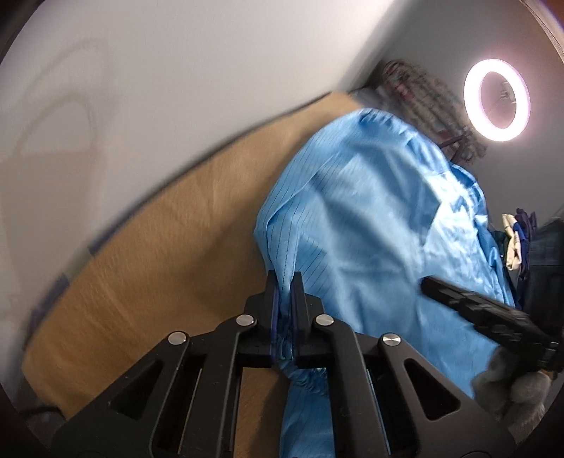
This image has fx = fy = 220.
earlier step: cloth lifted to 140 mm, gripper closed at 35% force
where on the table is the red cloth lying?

the cloth is actually light blue, lying under the gripper

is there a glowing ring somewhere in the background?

yes, there's a bright white ring glowing near the top right.

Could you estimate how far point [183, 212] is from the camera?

Roughly 15.0cm

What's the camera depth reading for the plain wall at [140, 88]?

Roughly 8.4cm

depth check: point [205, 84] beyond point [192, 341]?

Yes

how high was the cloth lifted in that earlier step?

it was lifted to 140 mm.

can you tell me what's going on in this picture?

a dark gripper is reaching over a rumpled piece of fabric on a brown surface, with another dark gripper off to the right and a lit ring in the background.

